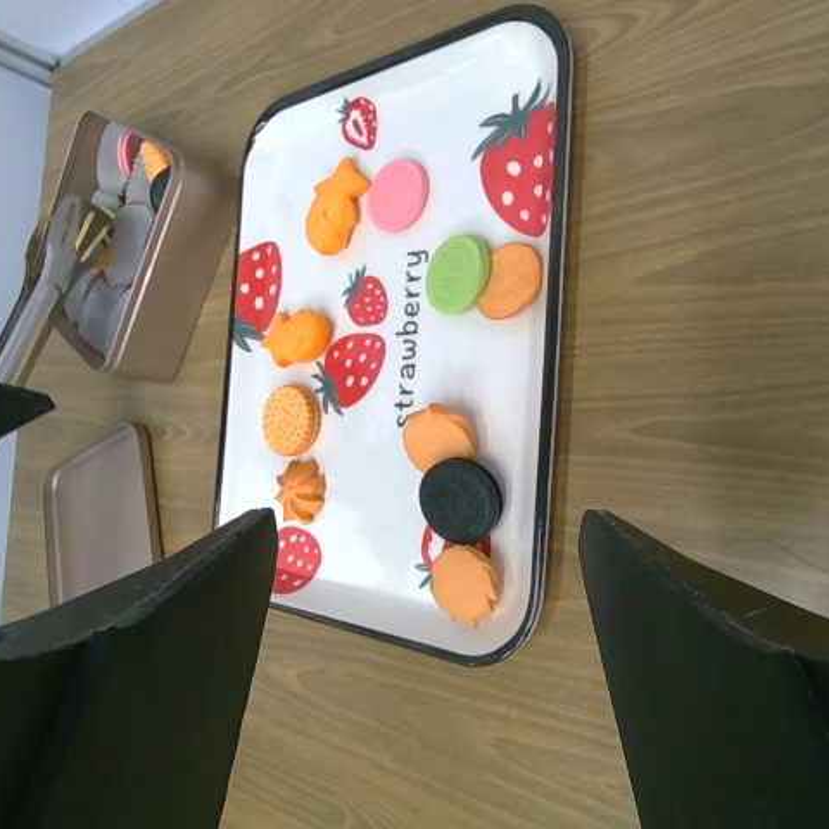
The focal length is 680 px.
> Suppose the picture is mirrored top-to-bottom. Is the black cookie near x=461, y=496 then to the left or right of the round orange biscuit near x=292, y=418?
right
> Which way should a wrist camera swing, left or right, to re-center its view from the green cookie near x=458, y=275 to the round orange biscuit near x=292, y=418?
left
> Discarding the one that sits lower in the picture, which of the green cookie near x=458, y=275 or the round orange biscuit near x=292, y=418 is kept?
the green cookie
